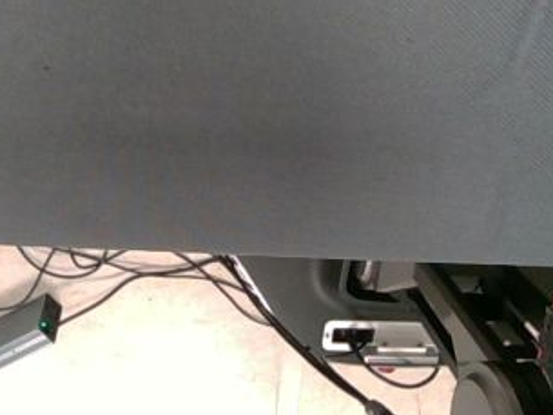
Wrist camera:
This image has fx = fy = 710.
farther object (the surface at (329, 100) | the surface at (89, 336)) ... surface at (89, 336)
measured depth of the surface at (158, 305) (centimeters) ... 139.0
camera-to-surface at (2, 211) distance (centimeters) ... 21.0
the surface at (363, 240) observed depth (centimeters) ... 23.0
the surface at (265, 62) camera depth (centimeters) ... 19.1
